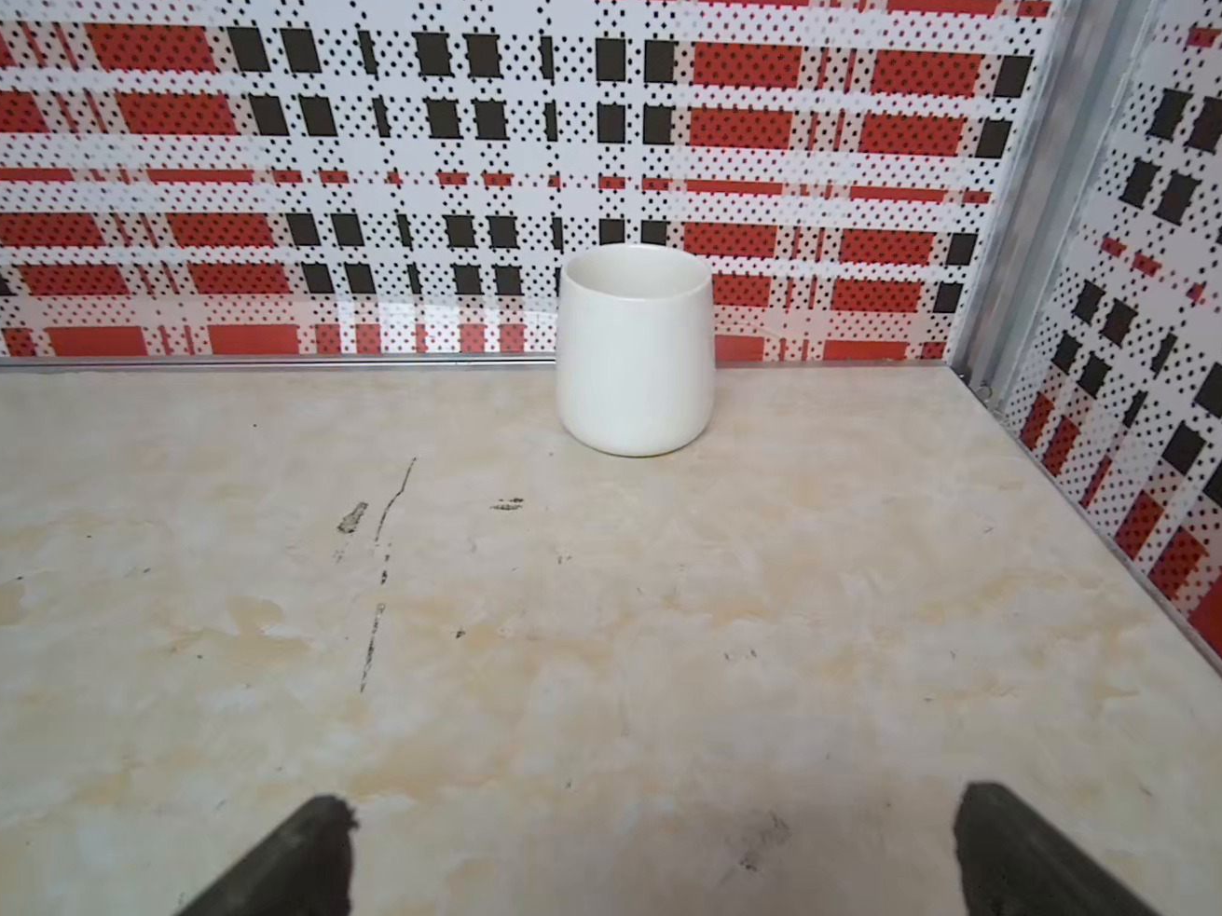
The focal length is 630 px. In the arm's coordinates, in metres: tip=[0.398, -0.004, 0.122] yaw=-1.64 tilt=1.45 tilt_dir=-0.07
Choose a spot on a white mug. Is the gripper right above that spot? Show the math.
White mug: at (634, 309)
Going straight down, the gripper lands: below the image
Error right in the image ≈ -0.009 m
Error up in the image ≈ 0.252 m
Image right, in the arm's axes = (cos(yaw), sin(yaw)) = (cos(-1.64), sin(-1.64)) = (-0.069, -0.998)
Image up, in the arm's axes = (-sin(yaw), cos(yaw)) = (0.998, -0.069)
Move = error right × image right + error up × image up = -0.009 × (-0.069, -0.998) + 0.252 × (0.998, -0.069) = (0.252, -0.008) m
New position = tip + move = (0.398, -0.004) + (0.252, -0.008) = (0.650, -0.012) m
Length of the move = √(0.252² + (-0.008)²) = 0.252 m
Lined up (within 0.02 m)? 0.252 ≥ 0.02, so no
